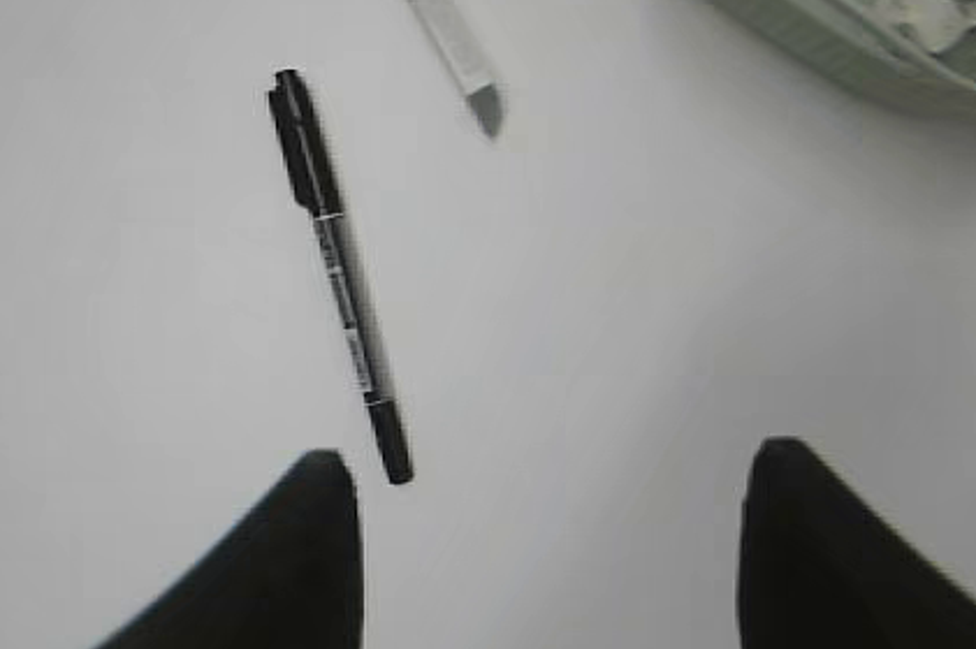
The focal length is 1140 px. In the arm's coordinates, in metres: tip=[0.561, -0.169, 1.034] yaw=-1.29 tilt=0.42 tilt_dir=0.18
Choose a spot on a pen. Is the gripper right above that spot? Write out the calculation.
Pen: at (316, 188)
Where the gripper would land: (510, 366)
Gap right in the image ≈ -0.062 m
Gap up in the image ≈ 0.057 m
Image right, in the arm's axes = (cos(yaw), sin(yaw)) = (cos(-1.29), sin(-1.29)) = (0.277, -0.961)
Image up, in the arm's axes = (-sin(yaw), cos(yaw)) = (0.961, 0.277)
Move = gap right · image right + gap up · image up = -0.062 · (0.277, -0.961) + 0.057 · (0.961, 0.277) = (0.038, 0.075) m
New position = tip + move = (0.561, -0.169) + (0.038, 0.075) = (0.599, -0.094) m
Length of the move = √(0.038² + 0.075²) = 0.084 m
Lined up (within 0.02 m)? 0.084 ≥ 0.02, so no
